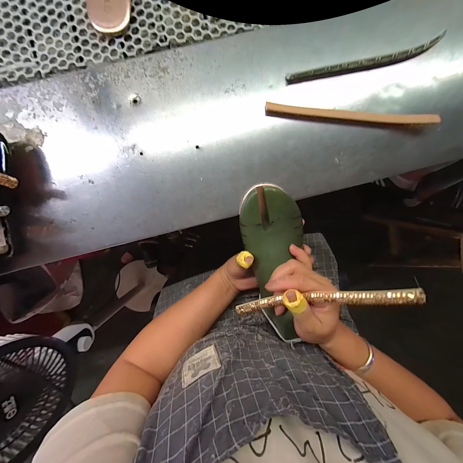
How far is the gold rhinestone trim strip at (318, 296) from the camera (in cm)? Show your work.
Edges: (236, 306), (426, 294)
Physical size ~ 20.9 cm
Size in pixels = sqrt((426 - 236)**2 + (306 - 294)**2) = 190 px
Focal length ~ 200 px
Depth = focal length * physical size / size in pixels = 200 * 20.9 / 190 = 22.0 cm
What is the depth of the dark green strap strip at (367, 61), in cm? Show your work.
Edges: (286, 84), (438, 42)
Physical size ~ 21.5 cm
Size in pixels = sqrt((438 - 286)**2 + (84 - 42)**2) = 158 px
Depth = focal length * physical size / size in pixels = 200 * 21.5 / 158 = 27.2 cm
